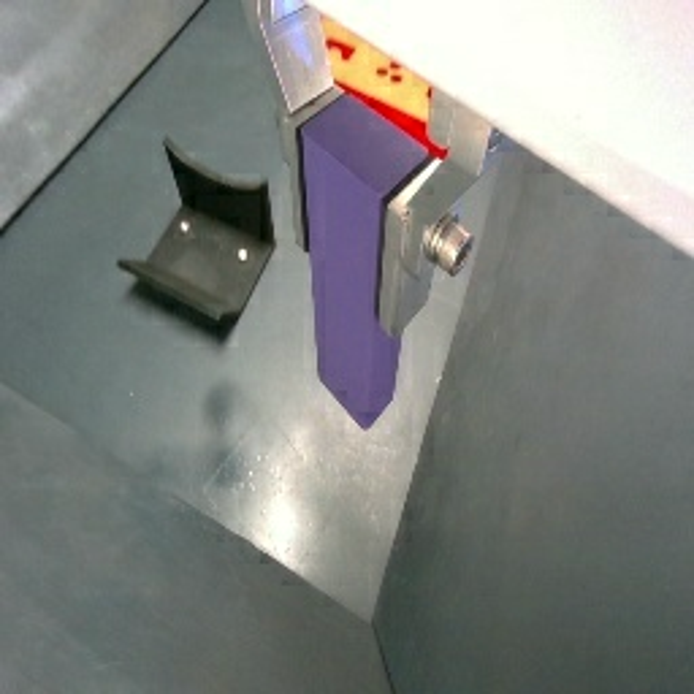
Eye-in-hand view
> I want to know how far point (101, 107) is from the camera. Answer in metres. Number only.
0.554
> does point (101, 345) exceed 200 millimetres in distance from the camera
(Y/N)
Y
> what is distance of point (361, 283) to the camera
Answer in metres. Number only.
0.136
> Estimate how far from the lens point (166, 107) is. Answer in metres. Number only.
0.570
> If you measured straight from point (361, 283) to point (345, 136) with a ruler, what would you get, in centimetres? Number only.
3.4
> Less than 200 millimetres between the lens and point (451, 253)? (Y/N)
Y
